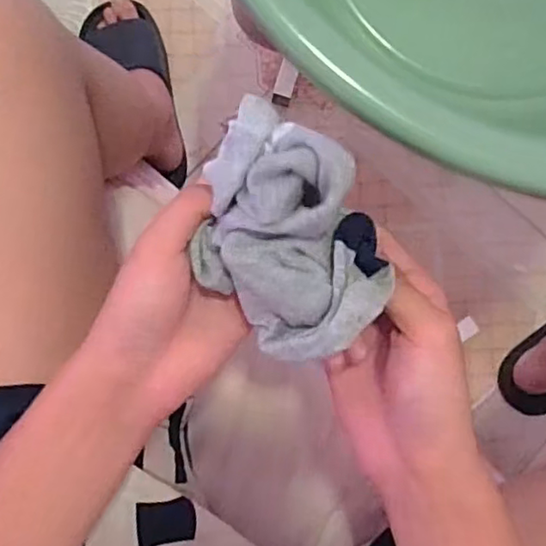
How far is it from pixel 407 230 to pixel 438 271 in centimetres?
8.0

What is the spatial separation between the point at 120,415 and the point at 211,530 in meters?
0.14

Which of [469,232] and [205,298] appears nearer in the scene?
[205,298]

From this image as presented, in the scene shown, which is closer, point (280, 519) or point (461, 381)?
point (461, 381)

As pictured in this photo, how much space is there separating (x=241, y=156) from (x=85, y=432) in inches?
5.82

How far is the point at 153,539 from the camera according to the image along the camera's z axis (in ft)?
1.28

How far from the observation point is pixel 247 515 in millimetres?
486

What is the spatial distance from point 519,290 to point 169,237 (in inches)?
27.78

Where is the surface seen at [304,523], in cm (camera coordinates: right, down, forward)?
(2.5, 18.9, 49.4)

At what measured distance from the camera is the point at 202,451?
49.2 cm

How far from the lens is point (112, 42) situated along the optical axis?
83.1 centimetres

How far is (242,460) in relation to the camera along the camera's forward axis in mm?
489

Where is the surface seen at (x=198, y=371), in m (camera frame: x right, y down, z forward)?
(-0.038, 0.050, 0.325)

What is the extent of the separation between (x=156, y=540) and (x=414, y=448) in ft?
0.58

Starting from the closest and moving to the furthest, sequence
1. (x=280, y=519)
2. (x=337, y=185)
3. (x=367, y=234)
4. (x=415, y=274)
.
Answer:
(x=337, y=185)
(x=367, y=234)
(x=415, y=274)
(x=280, y=519)

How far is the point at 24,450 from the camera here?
1.015 ft

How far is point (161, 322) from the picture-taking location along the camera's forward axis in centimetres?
30.1

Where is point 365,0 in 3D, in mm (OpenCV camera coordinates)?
(73, -216, 466)

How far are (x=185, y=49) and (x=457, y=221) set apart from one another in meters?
0.47

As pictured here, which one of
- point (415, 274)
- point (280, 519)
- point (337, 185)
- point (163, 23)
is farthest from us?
point (163, 23)

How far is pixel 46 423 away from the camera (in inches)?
12.11

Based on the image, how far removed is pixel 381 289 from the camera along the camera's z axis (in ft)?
0.99

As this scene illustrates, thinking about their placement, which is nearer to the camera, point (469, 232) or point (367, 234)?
point (367, 234)
